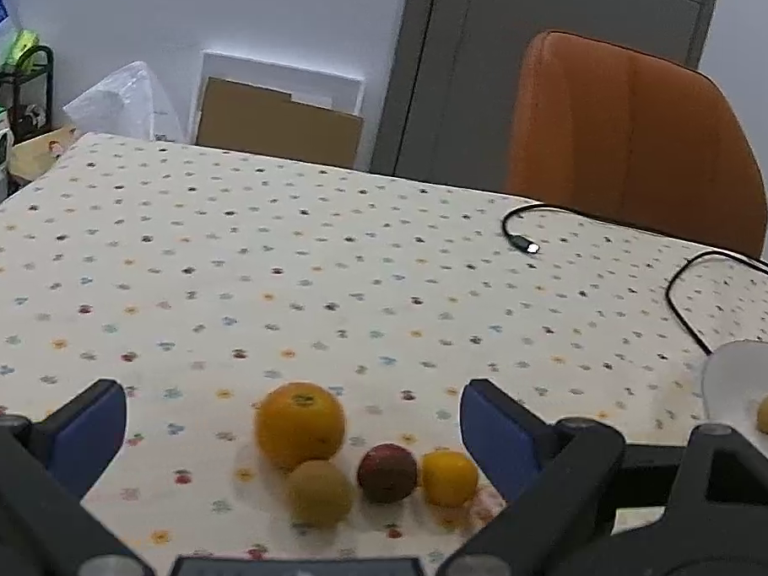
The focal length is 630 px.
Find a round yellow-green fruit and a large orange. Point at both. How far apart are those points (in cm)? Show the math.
Round yellow-green fruit: pixel (319, 493), depth ≈ 22.9 cm
Large orange: pixel (300, 421), depth ≈ 24.9 cm
Gap in the image plane ≈ 2.5 cm
Depth gap = 24.9 - 22.9 = 2.0 cm
Distance = √(gap in the image plane² + depth gap²) = √(2.5² + 2.0²) = 3.2 cm
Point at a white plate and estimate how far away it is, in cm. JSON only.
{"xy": [741, 371], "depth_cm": 32.1}
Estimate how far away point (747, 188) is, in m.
0.70
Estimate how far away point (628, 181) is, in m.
0.73
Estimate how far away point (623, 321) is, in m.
0.41
